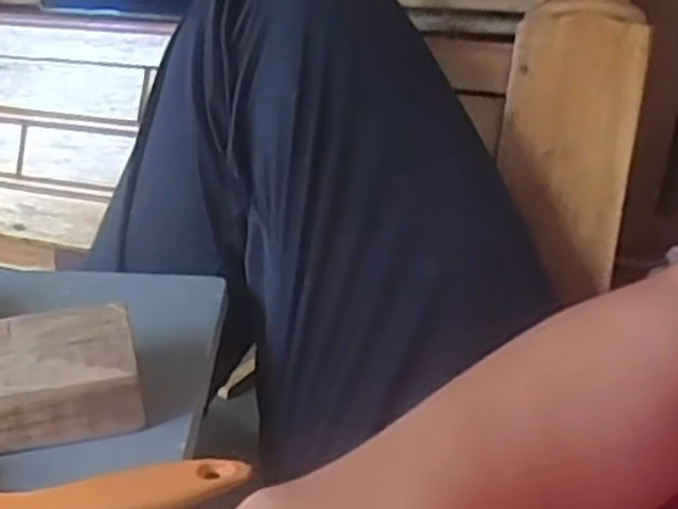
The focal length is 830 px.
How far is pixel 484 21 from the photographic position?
28.25 inches

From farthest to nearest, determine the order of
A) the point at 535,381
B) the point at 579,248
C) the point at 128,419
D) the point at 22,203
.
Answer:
1. the point at 22,203
2. the point at 579,248
3. the point at 128,419
4. the point at 535,381

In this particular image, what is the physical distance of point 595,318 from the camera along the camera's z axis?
360 mm

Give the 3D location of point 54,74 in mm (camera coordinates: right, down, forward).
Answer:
(-230, -146, 642)

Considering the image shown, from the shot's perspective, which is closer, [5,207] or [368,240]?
[368,240]

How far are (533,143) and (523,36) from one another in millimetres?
71

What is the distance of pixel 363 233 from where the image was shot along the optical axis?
0.45 m

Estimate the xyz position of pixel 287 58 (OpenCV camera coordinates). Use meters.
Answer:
(-0.031, -0.114, 0.480)

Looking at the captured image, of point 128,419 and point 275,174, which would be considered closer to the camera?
point 128,419

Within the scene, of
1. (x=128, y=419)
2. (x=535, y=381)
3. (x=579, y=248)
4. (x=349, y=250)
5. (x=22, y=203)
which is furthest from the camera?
(x=22, y=203)

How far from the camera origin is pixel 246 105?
1.549ft

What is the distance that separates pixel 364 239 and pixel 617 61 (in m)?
0.24

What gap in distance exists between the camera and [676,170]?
0.69 m

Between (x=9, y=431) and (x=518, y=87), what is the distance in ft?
1.30

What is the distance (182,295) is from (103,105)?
0.802 feet

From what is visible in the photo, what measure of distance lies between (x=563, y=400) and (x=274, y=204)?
201 mm

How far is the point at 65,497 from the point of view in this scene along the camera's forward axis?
312mm

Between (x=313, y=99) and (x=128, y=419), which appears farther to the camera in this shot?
(x=313, y=99)

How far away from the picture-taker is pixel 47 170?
0.64m

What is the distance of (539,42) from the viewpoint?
22.44 inches

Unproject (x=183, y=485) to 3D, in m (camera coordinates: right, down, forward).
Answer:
(-0.062, 0.091, 0.322)

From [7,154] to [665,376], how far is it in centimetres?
51.5

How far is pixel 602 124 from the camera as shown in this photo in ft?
1.86
